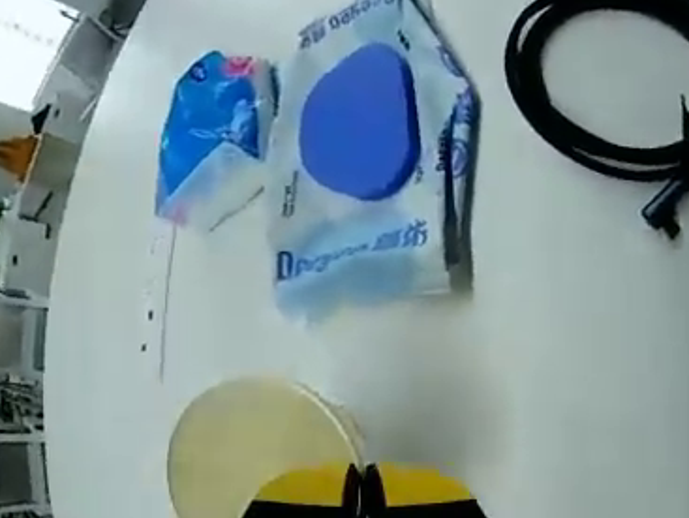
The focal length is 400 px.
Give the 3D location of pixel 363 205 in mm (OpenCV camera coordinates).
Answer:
(10, -30, 219)

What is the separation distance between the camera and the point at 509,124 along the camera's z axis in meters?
0.19

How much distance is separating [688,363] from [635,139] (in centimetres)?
10.4

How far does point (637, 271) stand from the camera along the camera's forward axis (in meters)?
0.14

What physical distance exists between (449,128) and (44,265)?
10.221 ft

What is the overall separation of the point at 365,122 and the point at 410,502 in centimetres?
20.1

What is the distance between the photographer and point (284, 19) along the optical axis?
0.35 meters

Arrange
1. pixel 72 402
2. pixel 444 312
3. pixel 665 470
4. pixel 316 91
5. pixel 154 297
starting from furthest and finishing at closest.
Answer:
pixel 72 402 > pixel 154 297 > pixel 316 91 > pixel 444 312 > pixel 665 470

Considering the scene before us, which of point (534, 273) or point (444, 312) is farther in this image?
point (444, 312)

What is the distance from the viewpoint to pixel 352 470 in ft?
0.35

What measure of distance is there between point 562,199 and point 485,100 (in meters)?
0.07

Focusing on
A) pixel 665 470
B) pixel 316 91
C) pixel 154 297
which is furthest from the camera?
pixel 154 297

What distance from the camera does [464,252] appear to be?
0.19 metres

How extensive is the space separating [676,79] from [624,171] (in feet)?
0.22

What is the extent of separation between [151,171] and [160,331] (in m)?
0.21

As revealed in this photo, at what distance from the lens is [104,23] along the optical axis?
1913 millimetres

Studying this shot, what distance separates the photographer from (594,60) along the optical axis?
0.529 feet

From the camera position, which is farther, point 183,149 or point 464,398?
point 183,149

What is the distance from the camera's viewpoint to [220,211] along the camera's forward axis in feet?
0.99

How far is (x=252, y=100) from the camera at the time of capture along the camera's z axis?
0.29m

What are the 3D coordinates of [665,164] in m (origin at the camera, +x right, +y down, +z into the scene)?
(0.136, -0.043, 0.125)

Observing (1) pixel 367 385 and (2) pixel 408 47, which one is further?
(2) pixel 408 47

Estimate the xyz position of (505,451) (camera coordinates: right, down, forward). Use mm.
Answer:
(72, 86, 152)
